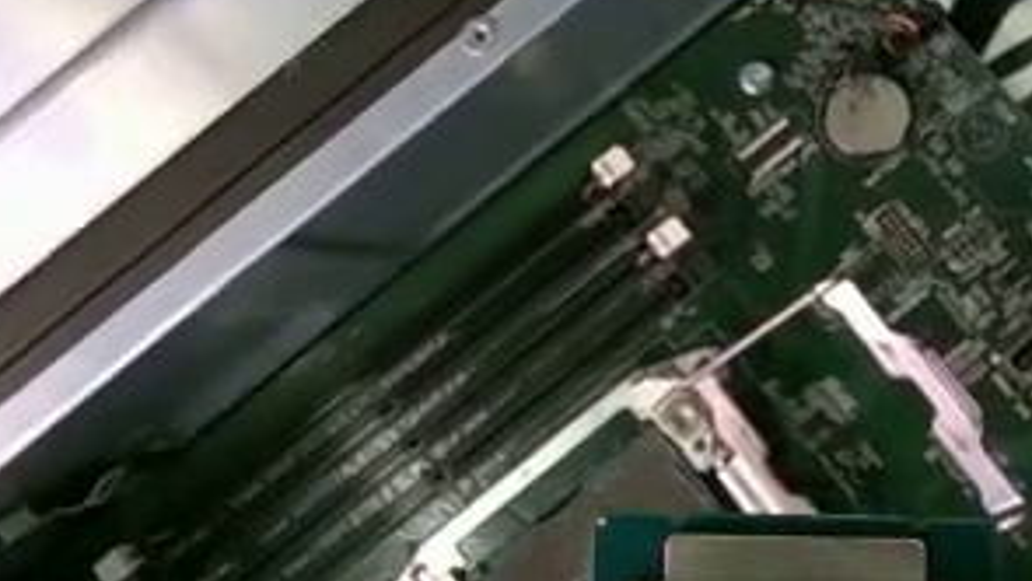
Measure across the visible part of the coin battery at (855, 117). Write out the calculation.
Real size: about 2.0 cm
Edges: (823, 117), (911, 117)
Apparent size = 911 - 823 = 88 px
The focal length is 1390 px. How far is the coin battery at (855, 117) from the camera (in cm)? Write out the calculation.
Distance from the camera = focal length * real size / apparent size = 1390 * 2.0 / 88 = 31.6 cm
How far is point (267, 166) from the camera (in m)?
0.19
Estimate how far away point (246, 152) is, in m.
0.19
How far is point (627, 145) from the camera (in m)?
0.34
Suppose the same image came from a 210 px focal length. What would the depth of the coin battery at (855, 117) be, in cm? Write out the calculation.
Distance from the camera = focal length * real size / apparent size = 210 * 2.0 / 88 = 4.8 cm
